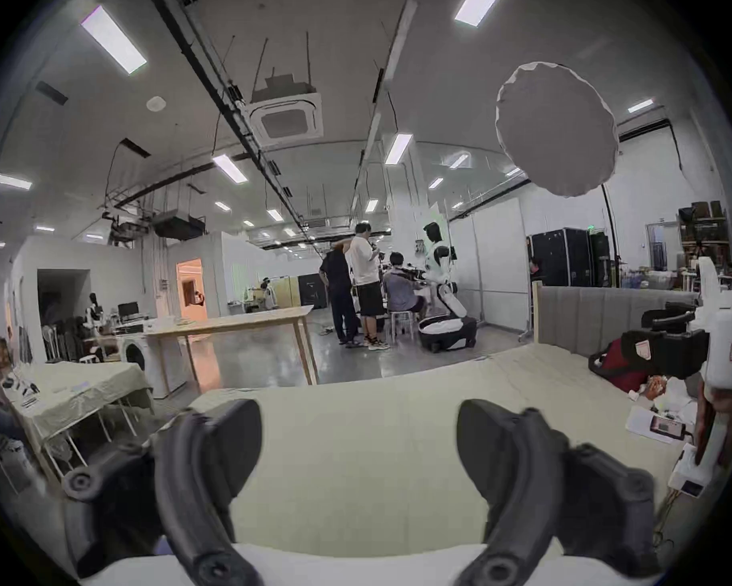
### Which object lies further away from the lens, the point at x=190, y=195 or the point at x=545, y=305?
the point at x=190, y=195

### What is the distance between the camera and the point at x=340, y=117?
approximately 444 cm

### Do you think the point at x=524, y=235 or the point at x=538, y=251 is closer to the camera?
the point at x=524, y=235

